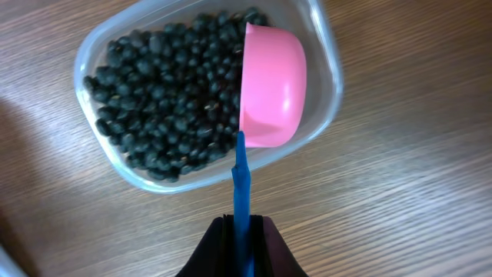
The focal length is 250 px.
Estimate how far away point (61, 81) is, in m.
0.22
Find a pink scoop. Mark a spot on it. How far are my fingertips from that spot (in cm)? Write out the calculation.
Where the fingertips would meet: at (243, 229), depth ≈ 9.5 cm
Pink scoop: at (274, 62), depth ≈ 12.7 cm
Ahead = object depth - fingertip depth = 12.7 - 9.5 = 3.2 cm
Right of the fingertips ≈ 1.6 cm
Down from the fingertips ≈ -7.3 cm
Total distance = √(ahead² + right² + down²) = √(3.2² + 1.6² + (-7.3)²) = 8.1 cm
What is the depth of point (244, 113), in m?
0.12
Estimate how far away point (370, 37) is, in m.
0.22
